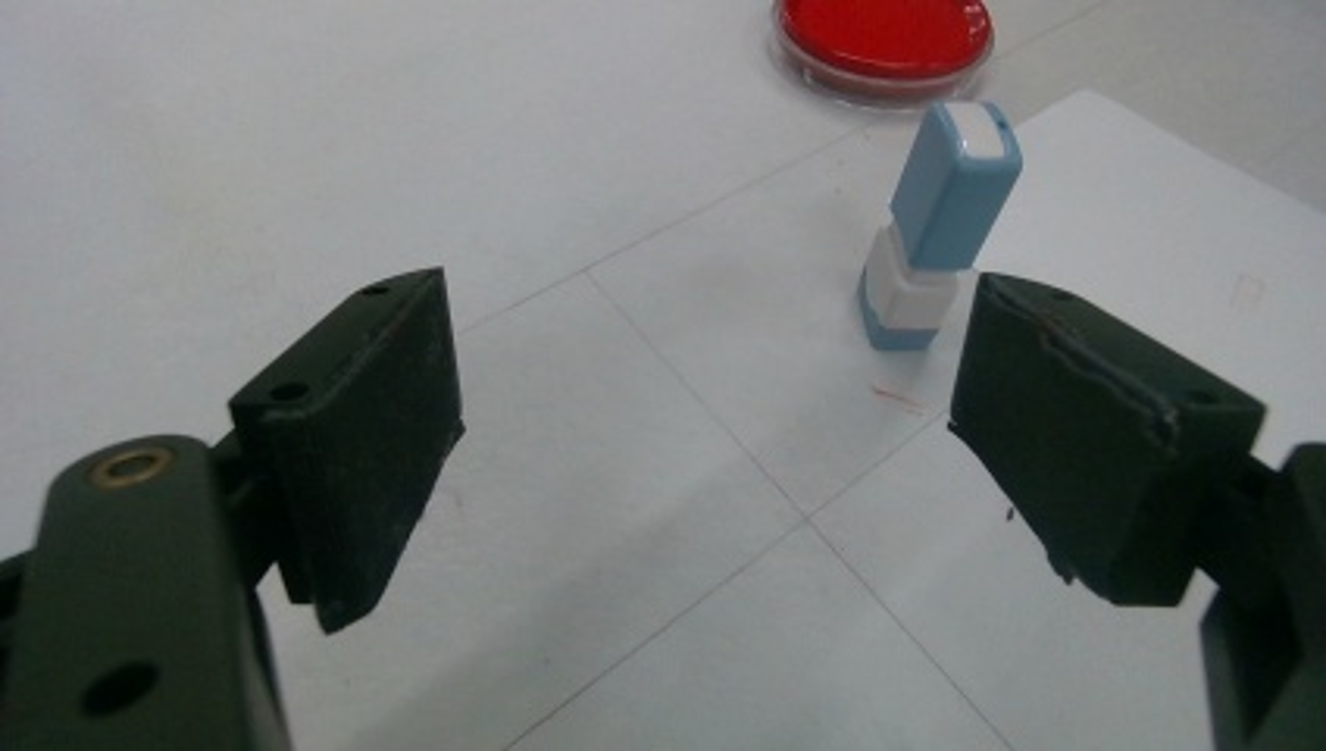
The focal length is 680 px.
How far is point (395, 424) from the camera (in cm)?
8.6
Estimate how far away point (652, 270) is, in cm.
19.3
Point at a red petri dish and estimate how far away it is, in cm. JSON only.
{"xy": [870, 48], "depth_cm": 23.4}
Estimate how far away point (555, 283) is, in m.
0.189
